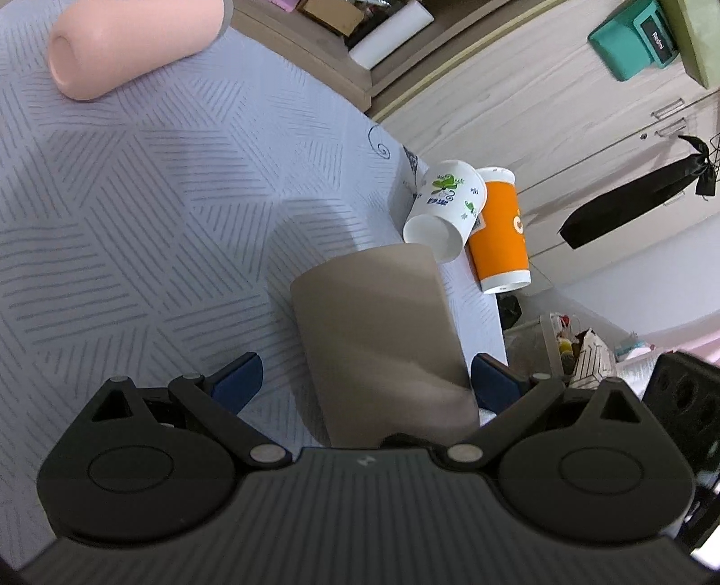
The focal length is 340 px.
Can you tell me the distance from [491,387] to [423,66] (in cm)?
56.0

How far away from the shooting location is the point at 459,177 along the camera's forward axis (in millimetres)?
275

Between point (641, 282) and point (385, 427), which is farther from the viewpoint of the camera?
point (641, 282)

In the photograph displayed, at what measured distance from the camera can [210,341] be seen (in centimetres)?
13.7

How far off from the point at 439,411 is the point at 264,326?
9.2 centimetres

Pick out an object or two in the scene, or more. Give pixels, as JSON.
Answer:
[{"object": "teal box", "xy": [634, 38]}]

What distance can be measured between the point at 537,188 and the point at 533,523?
81.6 cm

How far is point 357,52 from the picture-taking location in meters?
0.54

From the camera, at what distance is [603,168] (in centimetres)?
62.0

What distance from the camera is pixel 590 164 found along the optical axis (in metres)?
0.61

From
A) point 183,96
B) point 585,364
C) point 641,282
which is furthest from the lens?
point 641,282

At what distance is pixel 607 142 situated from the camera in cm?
55.0

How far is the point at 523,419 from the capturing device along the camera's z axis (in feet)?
0.23

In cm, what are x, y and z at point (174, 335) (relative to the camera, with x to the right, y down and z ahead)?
(-8.0, 2.5, 12.5)

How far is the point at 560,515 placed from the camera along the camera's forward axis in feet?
0.12

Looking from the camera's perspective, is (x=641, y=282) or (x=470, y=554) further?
(x=641, y=282)

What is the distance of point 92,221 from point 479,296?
0.35 meters

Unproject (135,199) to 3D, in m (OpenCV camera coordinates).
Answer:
(-0.108, -0.037, 0.128)
